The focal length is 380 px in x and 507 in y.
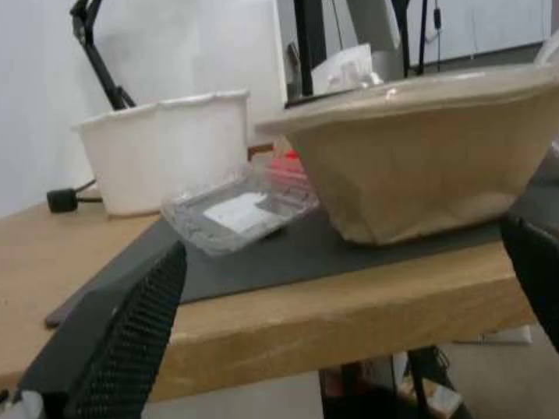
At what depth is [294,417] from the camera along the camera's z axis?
93.4 cm

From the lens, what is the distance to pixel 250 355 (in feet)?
0.57

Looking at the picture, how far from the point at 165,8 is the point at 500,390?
52.40 inches

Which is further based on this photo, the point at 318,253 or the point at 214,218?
the point at 214,218

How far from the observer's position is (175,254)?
0.12 m

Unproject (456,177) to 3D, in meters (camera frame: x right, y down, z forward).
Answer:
(0.095, -0.013, 0.195)

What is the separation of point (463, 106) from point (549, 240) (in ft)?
0.27

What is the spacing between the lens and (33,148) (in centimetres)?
83.0

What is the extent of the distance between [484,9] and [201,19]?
2.38 m

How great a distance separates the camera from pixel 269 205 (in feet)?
1.11

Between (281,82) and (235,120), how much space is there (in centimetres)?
32.4

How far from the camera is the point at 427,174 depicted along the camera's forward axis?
0.19 meters

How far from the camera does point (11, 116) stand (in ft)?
2.68

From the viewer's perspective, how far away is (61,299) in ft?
0.85

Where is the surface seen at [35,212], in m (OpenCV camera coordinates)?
(-0.393, 0.003, 0.644)

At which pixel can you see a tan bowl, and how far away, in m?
[419,148], 0.183 m

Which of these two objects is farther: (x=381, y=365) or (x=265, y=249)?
(x=381, y=365)

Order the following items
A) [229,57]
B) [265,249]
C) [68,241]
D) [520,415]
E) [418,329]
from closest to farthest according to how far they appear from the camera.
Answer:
[418,329], [265,249], [68,241], [229,57], [520,415]
